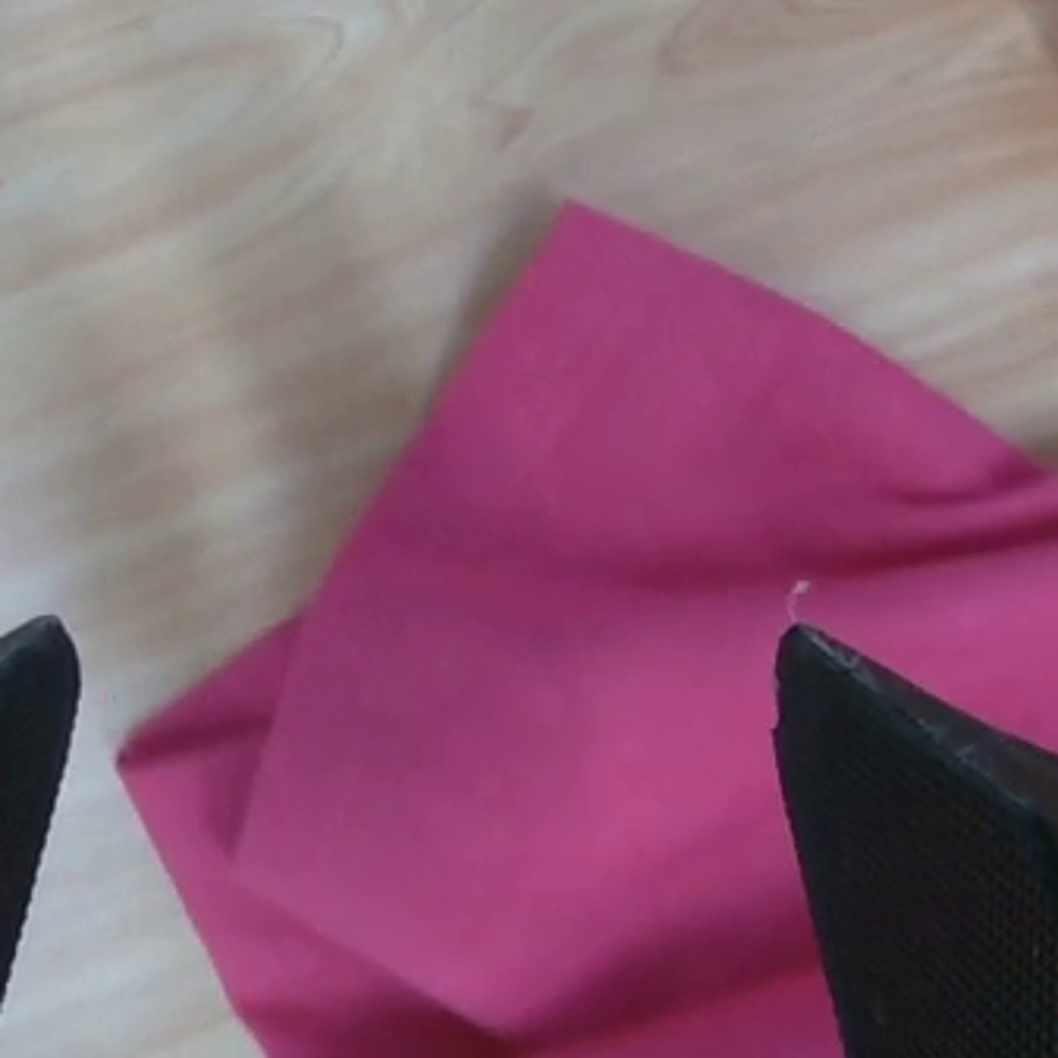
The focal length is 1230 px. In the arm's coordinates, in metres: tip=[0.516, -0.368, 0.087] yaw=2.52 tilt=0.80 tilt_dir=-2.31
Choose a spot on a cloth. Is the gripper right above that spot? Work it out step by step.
Cloth: at (466, 820)
Spot straight below the gripper: (384, 610)
Error right in the picture ≈ 0.013 m
Error up in the picture ≈ -0.034 m
Picture right, in the arm's axes = (cos(yaw), sin(yaw)) = (cos(2.52), sin(2.52)) = (-0.813, 0.582)
Picture up, in the arm's axes = (-sin(yaw), cos(yaw)) = (-0.582, -0.813)
Move = error right × picture right + error up × picture up = 0.013 × (-0.813, 0.582) + (-0.034) × (-0.582, -0.813) = (0.009, 0.035) m
Target = tip + move = (0.516, -0.368) + (0.009, 0.035) = (0.525, -0.333) m
Distance to move = √(0.009² + 0.035²) = 0.036 m
Lined up (within 0.02 m)? 0.036 ≥ 0.02, so no
